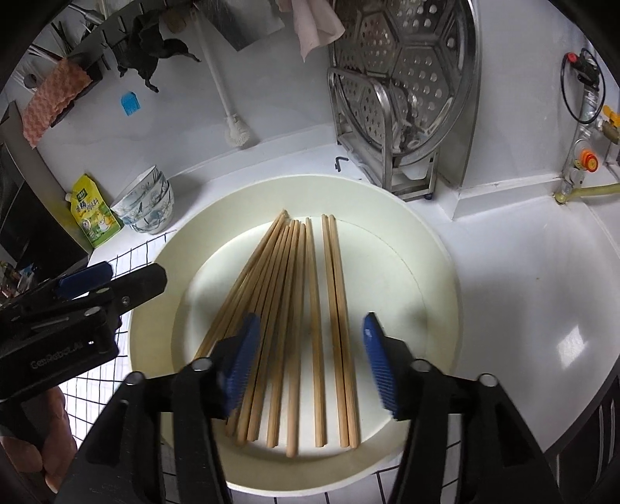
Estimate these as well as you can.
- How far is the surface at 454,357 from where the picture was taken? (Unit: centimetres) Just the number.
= 12.1
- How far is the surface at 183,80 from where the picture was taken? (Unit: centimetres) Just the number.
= 27.7
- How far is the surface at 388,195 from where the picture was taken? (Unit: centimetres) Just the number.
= 20.7
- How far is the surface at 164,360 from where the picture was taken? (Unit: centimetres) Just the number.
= 19.7
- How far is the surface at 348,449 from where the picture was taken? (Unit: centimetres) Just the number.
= 14.0
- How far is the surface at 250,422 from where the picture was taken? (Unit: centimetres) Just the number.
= 16.3
